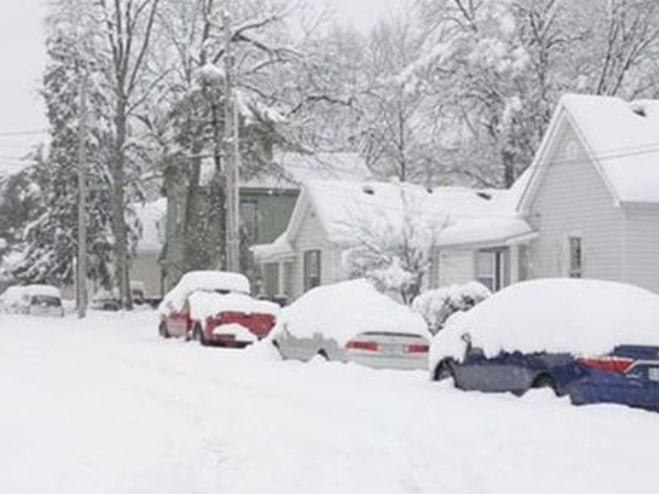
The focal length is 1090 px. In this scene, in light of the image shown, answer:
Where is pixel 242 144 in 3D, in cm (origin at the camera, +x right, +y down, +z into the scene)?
(-327, -386, 4085)

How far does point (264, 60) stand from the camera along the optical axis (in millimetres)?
43876

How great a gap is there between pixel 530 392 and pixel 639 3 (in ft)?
116

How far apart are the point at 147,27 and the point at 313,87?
7.62 meters

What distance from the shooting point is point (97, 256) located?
52.9 metres

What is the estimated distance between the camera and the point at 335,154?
47.9 meters

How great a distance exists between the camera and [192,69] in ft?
145

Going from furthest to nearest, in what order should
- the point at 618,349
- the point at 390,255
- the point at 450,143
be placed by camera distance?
the point at 450,143
the point at 390,255
the point at 618,349

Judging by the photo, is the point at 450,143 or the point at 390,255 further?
the point at 450,143

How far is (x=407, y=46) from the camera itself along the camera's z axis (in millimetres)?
56042

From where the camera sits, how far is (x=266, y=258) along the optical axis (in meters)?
44.2

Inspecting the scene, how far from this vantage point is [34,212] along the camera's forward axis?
57.7 meters

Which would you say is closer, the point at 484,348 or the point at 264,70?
the point at 484,348

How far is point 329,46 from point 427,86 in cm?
470

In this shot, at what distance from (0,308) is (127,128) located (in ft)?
35.1

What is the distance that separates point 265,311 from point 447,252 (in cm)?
1094

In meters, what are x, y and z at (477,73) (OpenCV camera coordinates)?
(6.06, -7.13, 45.40)

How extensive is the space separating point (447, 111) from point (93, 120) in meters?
16.2

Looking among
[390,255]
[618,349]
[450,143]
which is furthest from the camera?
[450,143]

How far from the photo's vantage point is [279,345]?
19.6 metres

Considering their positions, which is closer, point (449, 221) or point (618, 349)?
point (618, 349)

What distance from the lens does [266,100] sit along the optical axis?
42.4 m

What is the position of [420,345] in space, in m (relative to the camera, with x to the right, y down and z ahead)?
(1.47, 1.60, 17.75)
